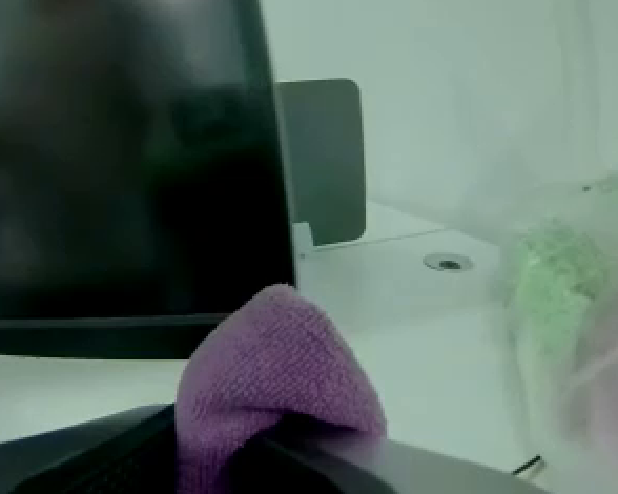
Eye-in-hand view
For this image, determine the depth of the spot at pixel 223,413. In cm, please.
The depth is 7.9 cm.
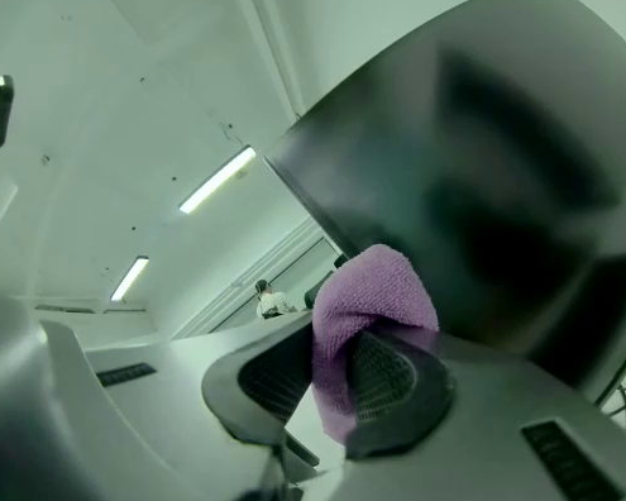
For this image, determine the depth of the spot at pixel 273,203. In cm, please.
The depth is 354.8 cm.
